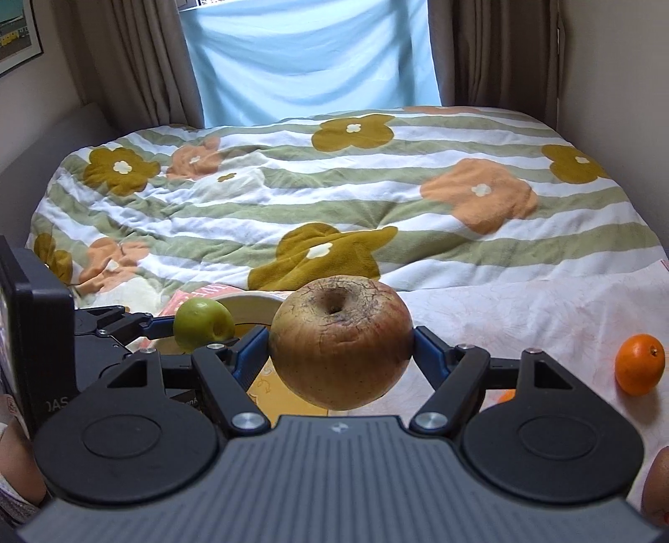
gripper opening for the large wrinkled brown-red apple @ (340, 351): 6.2 centimetres
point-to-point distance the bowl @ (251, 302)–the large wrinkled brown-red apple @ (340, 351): 18.3 centimetres
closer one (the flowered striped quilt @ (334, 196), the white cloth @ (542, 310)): The white cloth
